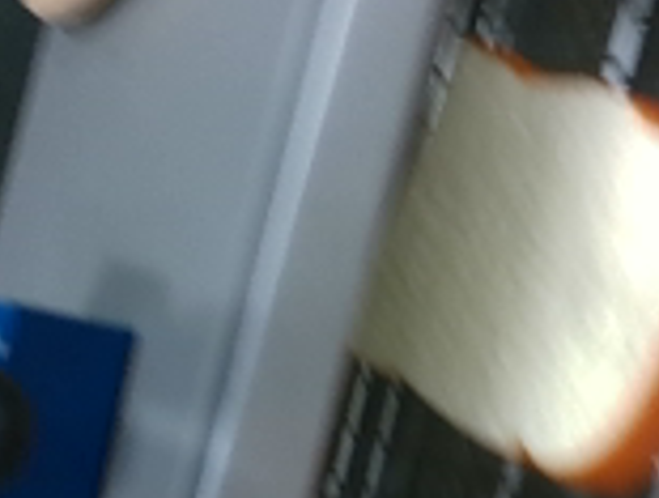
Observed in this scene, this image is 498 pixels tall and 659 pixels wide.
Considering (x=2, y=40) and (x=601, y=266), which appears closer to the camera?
(x=601, y=266)

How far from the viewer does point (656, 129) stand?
323 mm

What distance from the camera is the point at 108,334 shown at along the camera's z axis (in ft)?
1.050

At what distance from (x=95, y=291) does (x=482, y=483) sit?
0.171 m

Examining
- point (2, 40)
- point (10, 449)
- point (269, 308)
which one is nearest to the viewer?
point (10, 449)

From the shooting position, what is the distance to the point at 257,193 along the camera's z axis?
0.294 meters

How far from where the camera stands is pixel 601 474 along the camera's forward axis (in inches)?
12.60

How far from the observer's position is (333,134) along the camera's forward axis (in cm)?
28.8

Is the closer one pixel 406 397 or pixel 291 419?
pixel 291 419

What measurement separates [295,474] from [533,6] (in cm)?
27.3

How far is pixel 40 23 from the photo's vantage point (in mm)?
600

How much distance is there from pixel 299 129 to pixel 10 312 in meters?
0.079

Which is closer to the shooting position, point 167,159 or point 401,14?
point 401,14

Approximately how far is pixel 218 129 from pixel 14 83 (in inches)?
12.38

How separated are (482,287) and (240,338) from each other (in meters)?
0.098

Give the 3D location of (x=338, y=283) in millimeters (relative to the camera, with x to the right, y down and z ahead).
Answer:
(2, 8, 290)

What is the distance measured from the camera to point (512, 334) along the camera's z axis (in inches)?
13.70

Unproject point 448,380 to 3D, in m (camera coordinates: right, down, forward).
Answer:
(0.034, 0.037, 0.366)

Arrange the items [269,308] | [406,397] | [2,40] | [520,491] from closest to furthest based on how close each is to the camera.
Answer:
[269,308] < [520,491] < [406,397] < [2,40]

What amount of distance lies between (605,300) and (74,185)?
0.531ft

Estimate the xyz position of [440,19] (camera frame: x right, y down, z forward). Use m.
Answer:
(0.025, -0.052, 0.296)

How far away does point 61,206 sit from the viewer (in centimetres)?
39.4

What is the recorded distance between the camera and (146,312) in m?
0.327
